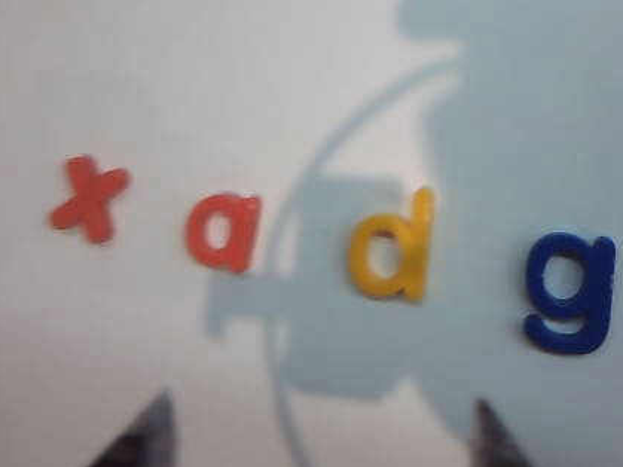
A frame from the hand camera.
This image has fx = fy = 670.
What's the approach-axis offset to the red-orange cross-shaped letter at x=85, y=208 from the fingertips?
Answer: 11.0 centimeters.
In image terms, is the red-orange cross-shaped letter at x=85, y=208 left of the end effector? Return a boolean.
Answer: True
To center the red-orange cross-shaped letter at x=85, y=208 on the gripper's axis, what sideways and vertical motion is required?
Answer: Left by 8.8 centimeters, down by 4.6 centimeters.
